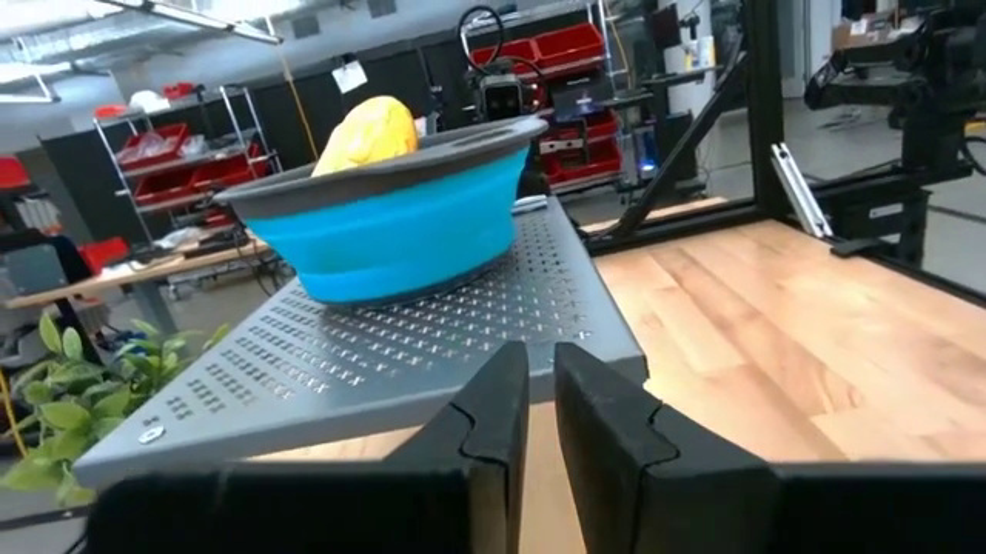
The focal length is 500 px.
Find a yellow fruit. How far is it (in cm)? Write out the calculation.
Position in the image: (375, 136)
Edge pixels: (328, 140), (414, 120)
Size in the image = sqrt((414 - 328)^2 + (140 - 120)^2) = 88 px
True size: about 5.3 cm
Depth = focal length * true size / size in the image = 500 * 5.3 / 88 = 30.1 cm
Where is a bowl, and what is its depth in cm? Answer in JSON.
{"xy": [389, 230], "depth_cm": 24.4}
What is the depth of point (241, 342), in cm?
28.5
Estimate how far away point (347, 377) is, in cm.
21.6
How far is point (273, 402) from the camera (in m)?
0.21
